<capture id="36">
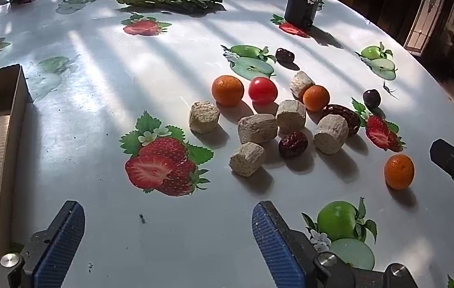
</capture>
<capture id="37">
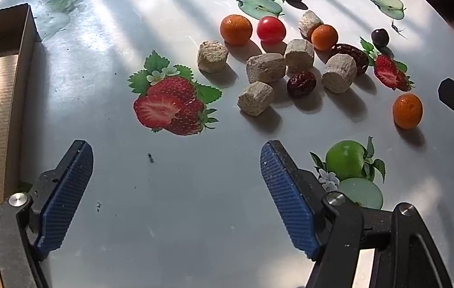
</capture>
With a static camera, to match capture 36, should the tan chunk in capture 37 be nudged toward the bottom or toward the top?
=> toward the bottom
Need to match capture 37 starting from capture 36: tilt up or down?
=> down
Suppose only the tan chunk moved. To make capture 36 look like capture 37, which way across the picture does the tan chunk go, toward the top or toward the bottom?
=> toward the top
